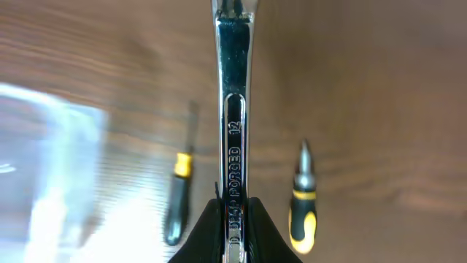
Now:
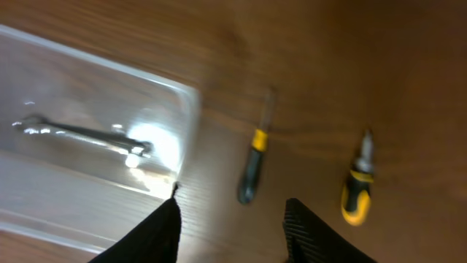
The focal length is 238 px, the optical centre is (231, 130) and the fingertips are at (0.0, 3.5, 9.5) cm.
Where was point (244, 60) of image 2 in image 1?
[157, 76]
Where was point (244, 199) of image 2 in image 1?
[172, 237]
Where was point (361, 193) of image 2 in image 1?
[307, 215]
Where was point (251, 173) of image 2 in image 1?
[176, 205]
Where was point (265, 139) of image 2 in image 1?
[189, 162]
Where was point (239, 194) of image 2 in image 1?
[166, 232]
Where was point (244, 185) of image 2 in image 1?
[171, 220]
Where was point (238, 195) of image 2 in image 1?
[165, 233]
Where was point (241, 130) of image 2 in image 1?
[160, 155]
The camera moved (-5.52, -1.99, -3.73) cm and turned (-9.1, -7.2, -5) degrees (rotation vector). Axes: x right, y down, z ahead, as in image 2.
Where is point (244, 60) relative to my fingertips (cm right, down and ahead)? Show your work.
Match in image 1: (157, 76)
Lens distortion: small
Without the rotation = (157, 76) rotated by (9.1, 7.2, 5) degrees = (193, 31)
Shift in x = 193 - 244 = -51 px
Pixels from centre = 193 - 231 = -38 px
Depth = (focal length * move right - pixels from centre * move ahead) / shift = (238 * (-5.52) - (-38) * (-3.73)) / (-51) = (-1313.76 - 141.74) / (-51) = -1455.5 / (-51) = 28.5 cm
Right of the camera = (x - centre x) * depth / focal length = (244 - 231) * 28.5 / 238 = 1.6 cm
Down from the camera = (y - centre y) * depth / focal length = (60 - 130) * 28.5 / 238 = -8.4 cm
From the fingertips = (right, down, depth) - fingertips = (1.6, -8.4, 28.5) - (0.0, 3.5, 9.5) = (1.6, -11.9, 19.0) cm
Between the fingers? no
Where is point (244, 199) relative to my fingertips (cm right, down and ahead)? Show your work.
Match in image 1: (172, 237)
Lens distortion: small
Without the rotation = (172, 237) rotated by (9.1, 7.2, 5) degrees = (198, 189)
Shift in x = 198 - 244 = -46 px
Pixels from centre = 198 - 231 = -33 px
Depth = (focal length * move right - pixels from centre * move ahead) / shift = (238 * (-5.52) - (-33) * (-3.73)) / (-46) = (-1313.76 - 123.09) / (-46) = -1436.85 / (-46) = 31.2 cm
Right of the camera = (x - centre x) * depth / focal length = (244 - 231) * 31.2 / 238 = 1.7 cm
Down from the camera = (y - centre y) * depth / focal length = (199 - 130) * 31.2 / 238 = 9.0 cm
From the fingertips = (right, down, depth) - fingertips = (1.7, 9.0, 31.2) - (0.0, 3.5, 9.5) = (1.7, 5.5, 21.7) cm
Between the fingers? no
